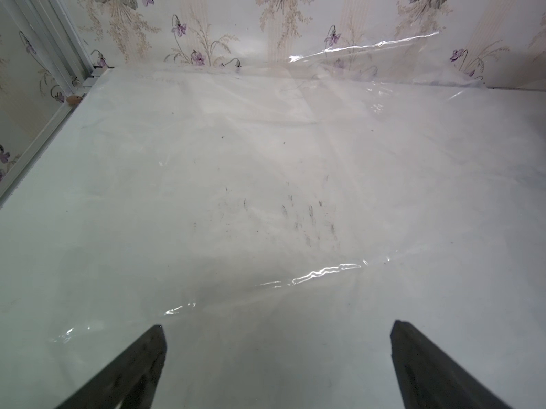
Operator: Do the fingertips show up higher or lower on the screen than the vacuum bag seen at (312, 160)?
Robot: lower
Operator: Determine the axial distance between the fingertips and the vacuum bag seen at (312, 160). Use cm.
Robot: about 18.9 cm
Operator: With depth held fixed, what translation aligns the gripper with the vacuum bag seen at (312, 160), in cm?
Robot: right 3.4 cm, up 1.1 cm
